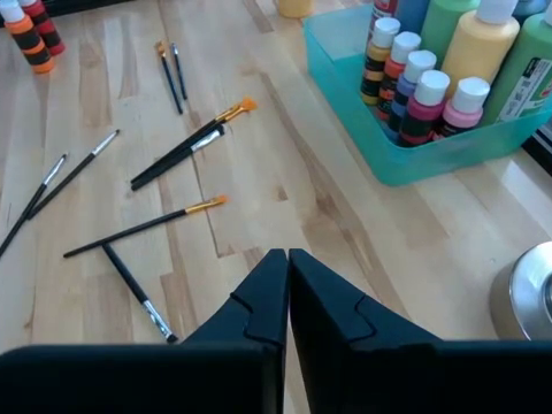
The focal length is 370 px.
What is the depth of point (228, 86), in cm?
50.9
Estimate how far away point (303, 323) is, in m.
0.087
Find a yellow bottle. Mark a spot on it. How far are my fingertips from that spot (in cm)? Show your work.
Where the fingertips would meet: pixel (293, 269), depth ~ 10.9 cm
Yellow bottle: pixel (487, 30), depth ~ 31.6 cm
Ahead = object depth - fingertip depth = 31.6 - 10.9 = 20.7 cm
Right of the fingertips ~ 18.6 cm
Down from the fingertips ~ -16.9 cm
Distance = sqrt(ahead**2 + right**2 + down**2) = sqrt(20.7**2 + 18.6**2 + (-16.9)**2) = 32.6 cm
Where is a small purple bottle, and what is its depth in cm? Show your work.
Location: (420, 59)
Edge pixels: (387, 123), (426, 51)
Size in the image = sqrt((426 - 387)**2 + (123 - 51)**2) = 82 px
Actual size ~ 8.5 cm
Depth = focal length * actual size / size in the image = 370 * 8.5 / 82 = 38.4 cm
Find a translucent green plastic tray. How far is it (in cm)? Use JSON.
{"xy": [336, 29], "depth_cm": 49.1}
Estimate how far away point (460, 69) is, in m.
0.345
